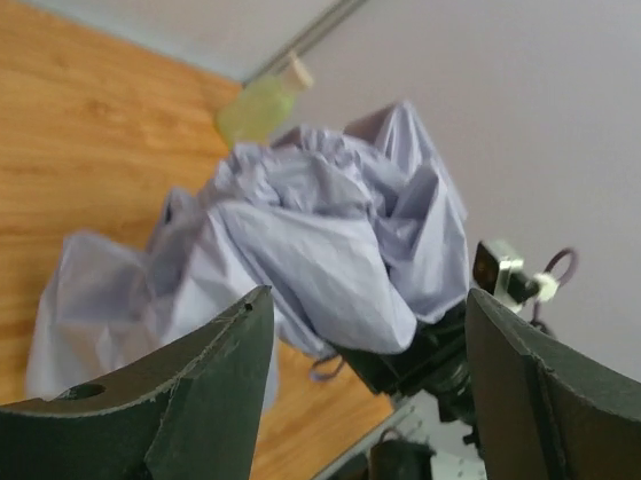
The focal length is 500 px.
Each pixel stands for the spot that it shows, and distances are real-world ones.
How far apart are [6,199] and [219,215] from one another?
1.130ft

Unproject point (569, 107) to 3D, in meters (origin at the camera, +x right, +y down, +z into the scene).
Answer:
(0.398, -0.213, 0.752)

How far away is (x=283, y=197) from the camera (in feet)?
1.020

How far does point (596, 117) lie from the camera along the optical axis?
730mm

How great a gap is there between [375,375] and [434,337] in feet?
0.179

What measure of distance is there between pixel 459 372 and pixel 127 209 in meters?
0.449

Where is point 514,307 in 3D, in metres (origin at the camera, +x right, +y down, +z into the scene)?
(0.159, 0.055, 0.390)

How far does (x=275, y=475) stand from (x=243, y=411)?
1.811 ft

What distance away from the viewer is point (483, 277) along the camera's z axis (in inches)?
15.99

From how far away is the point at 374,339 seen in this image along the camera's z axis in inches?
12.69

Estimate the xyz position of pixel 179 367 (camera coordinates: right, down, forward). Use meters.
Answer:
(-0.024, 0.022, 0.089)

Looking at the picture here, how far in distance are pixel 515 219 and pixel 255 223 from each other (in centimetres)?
62.8

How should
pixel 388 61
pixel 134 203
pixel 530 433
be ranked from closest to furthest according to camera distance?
pixel 530 433 → pixel 134 203 → pixel 388 61

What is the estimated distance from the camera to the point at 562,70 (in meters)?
0.756

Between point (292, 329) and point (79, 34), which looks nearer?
point (292, 329)

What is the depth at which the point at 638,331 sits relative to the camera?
27.74 inches

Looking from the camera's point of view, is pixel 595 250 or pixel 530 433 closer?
pixel 530 433

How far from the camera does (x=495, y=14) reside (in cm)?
81.3

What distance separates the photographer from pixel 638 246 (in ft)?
2.301

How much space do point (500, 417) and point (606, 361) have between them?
76.3 cm

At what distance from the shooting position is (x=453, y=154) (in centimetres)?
86.1

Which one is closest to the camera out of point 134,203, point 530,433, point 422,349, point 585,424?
point 585,424

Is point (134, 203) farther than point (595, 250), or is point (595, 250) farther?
point (595, 250)
